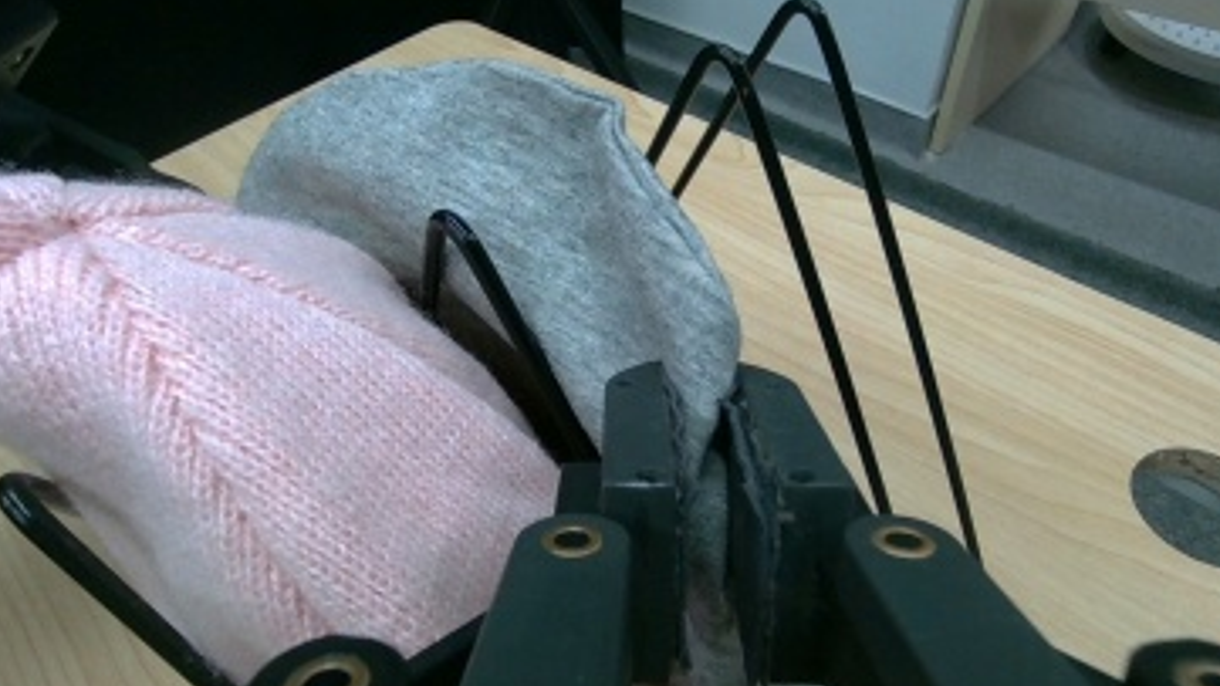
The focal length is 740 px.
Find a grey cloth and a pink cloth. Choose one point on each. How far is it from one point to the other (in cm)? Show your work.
Grey cloth: pixel (474, 136), depth: about 10.5 cm
Pink cloth: pixel (299, 464), depth: about 8.2 cm
Offset across the image: about 4.7 cm
Depth offset = 10.5 - 8.2 = 2.3 cm
Total distance = sqrt(offset across the image^2 + depth offset^2) = sqrt(4.7^2 + 2.3^2) = 5.2 cm
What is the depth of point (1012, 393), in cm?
30.2
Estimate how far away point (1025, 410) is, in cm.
29.7
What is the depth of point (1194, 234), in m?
1.19
